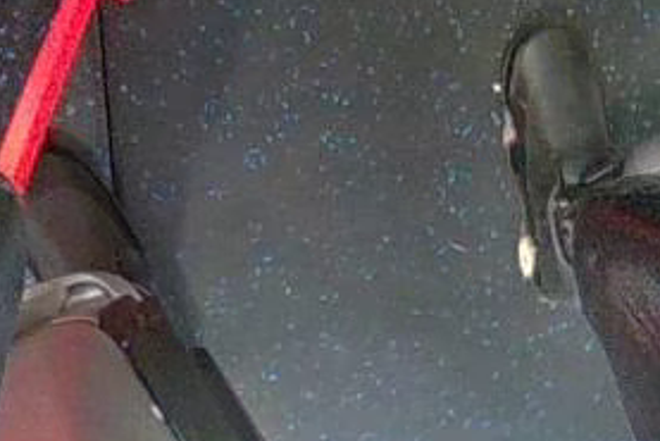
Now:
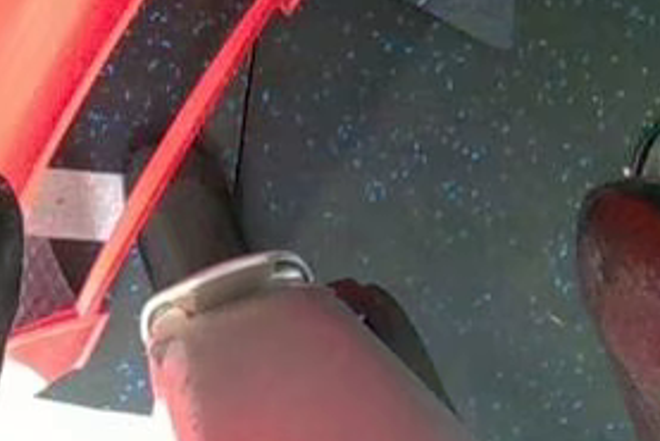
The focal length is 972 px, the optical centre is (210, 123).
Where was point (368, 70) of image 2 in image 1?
[222, 39]
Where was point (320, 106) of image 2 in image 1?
[182, 85]
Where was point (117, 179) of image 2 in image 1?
out of view
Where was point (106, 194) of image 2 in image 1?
out of view
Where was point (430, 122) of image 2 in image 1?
[295, 79]
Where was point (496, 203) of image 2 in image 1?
[377, 146]
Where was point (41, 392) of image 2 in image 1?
out of view
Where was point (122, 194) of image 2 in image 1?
out of view
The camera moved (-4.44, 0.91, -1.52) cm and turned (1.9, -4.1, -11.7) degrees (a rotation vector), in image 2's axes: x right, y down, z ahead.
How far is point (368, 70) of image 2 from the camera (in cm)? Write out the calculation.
Match in image 1: (222, 39)
Lens distortion: small
With the camera's turn undone = (222, 39) rotated by (-1.9, 4.1, 11.7) degrees = (305, 82)
Parallax in x = 305 - 368 = -63 px
Pixels from centre = 305 - 210 = 95 px
Depth = (focal length * move right - pixels from centre * move ahead) / parallax = (972 * (-4.44) - 95 * (-1.52)) / (-63) = (-4315.68 - (-144.4)) / (-63) = -4171.28 / (-63) = 66.2 cm
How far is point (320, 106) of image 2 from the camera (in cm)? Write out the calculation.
Match in image 1: (182, 85)
Lens distortion: small
With the camera's turn undone = (182, 85) rotated by (-1.9, 4.1, 11.7) degrees = (256, 119)
Parallax in x = 256 - 320 = -64 px
Pixels from centre = 256 - 210 = 46 px
Depth = (focal length * move right - pixels from centre * move ahead) / parallax = (972 * (-4.44) - 46 * (-1.52)) / (-64) = (-4315.68 - (-69.92)) / (-64) = -4245.76 / (-64) = 66.3 cm
